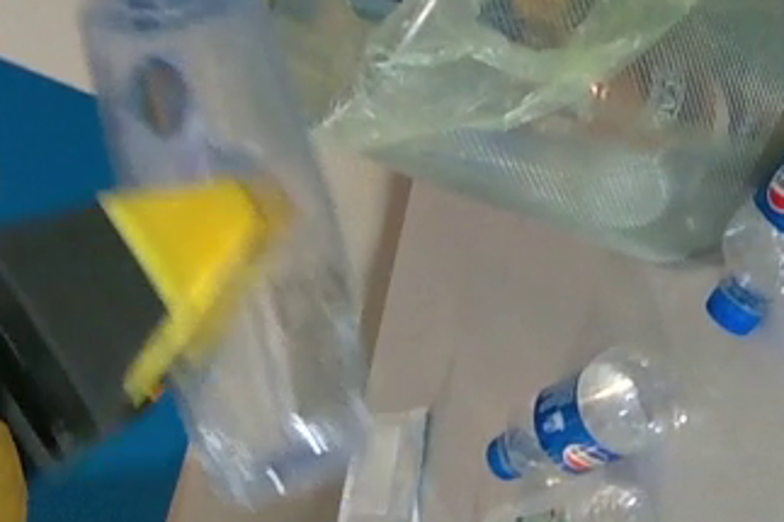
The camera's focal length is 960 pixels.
Q: Sorting the image centre and the stray bottle at (600, 416) by x ascending, which comes first, the centre or the object?
A: The centre
Q: If the stray bottle at (600, 416) must leave the photo by the nearest side, which way does it travel, right or left?
A: Right
